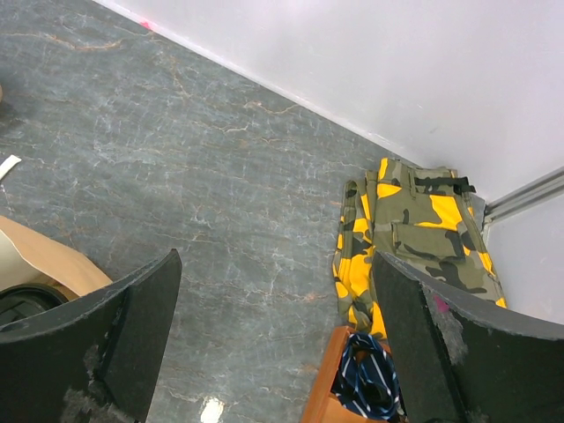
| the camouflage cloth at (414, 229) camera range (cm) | 57.0 |
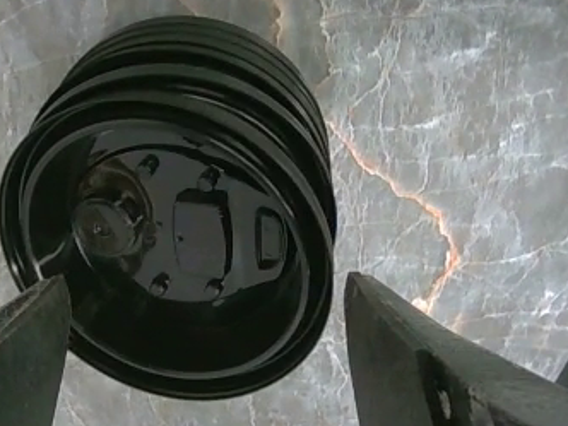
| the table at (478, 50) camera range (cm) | 21.1 |
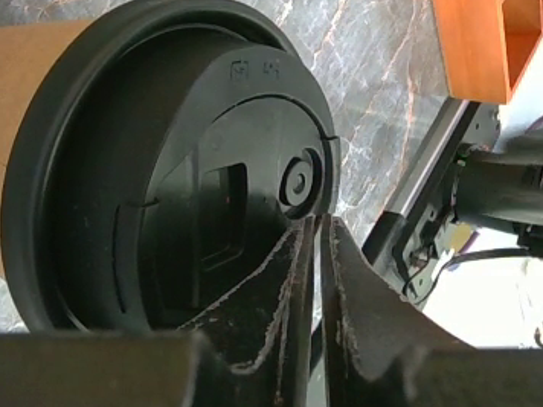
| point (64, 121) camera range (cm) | 10.8 |
